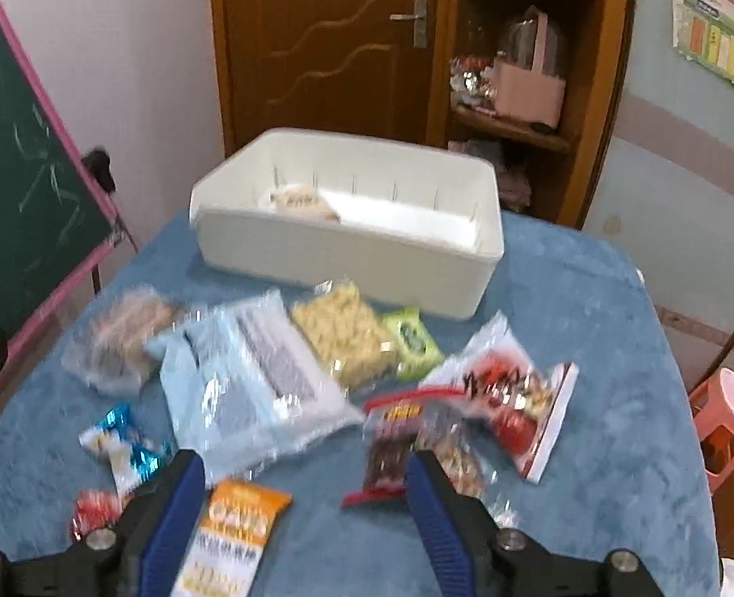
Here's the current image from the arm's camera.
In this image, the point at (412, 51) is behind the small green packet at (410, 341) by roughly 967 millimetres.
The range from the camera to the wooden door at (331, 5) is 1248 millimetres.
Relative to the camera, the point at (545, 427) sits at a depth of 276 millimetres.
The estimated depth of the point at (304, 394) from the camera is 281 millimetres.
